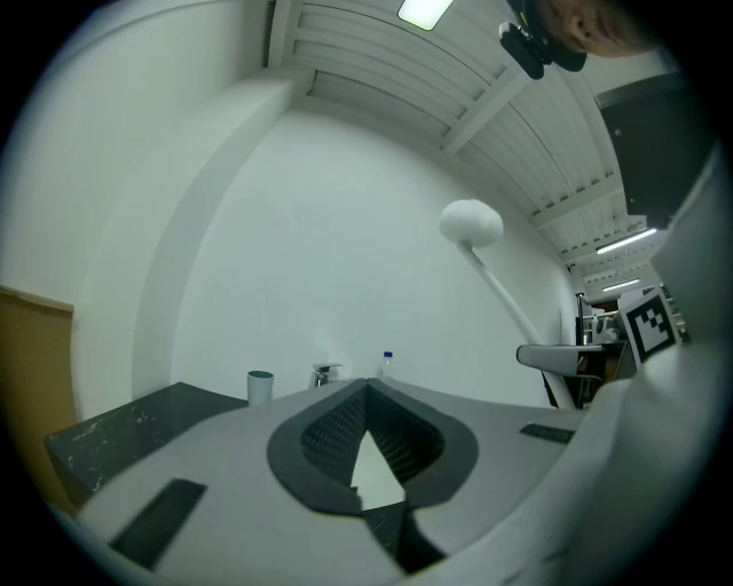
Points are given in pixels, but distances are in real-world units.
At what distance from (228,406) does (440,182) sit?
182.7cm

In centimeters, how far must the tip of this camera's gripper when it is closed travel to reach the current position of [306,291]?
62.1

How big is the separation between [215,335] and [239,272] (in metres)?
0.259

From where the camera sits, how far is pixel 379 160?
1006mm

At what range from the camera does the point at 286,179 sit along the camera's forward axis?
738mm

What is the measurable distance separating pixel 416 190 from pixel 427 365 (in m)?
1.094

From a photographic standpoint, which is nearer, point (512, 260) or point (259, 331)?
point (259, 331)

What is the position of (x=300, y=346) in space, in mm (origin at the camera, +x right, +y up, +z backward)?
(-263, -208, -620)

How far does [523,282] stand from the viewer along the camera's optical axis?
55.10 inches

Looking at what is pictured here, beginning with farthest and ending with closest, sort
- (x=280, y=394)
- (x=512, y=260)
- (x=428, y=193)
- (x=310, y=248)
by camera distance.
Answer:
(x=512, y=260) → (x=428, y=193) → (x=310, y=248) → (x=280, y=394)

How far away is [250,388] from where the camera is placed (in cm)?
43.2

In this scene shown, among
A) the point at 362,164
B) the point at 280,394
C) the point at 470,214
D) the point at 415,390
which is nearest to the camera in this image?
the point at 415,390

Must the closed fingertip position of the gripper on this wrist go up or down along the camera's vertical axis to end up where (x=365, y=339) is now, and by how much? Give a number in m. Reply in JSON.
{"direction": "down", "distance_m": 0.148}

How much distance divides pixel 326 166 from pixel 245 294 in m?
0.805

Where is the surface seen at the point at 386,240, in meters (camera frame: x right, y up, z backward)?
(0.089, 0.264, -0.866)

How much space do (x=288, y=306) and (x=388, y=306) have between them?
0.435 metres

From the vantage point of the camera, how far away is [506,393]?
100.6 cm

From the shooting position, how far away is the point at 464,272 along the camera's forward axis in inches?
40.99

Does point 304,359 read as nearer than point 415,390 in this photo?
No

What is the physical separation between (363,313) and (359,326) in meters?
0.063

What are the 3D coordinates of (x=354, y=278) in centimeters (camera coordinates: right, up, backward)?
(-6.5, 5.9, -75.7)

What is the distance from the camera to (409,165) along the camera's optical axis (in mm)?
1112

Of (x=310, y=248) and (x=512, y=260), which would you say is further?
(x=512, y=260)

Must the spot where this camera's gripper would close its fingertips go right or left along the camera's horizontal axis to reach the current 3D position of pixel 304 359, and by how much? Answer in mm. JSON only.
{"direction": "left", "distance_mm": 257}

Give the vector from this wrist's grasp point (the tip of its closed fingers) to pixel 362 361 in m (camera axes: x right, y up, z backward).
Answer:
(-0.036, -0.236, -0.582)

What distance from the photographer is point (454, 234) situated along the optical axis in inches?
10.72

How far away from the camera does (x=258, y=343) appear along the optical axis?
564mm
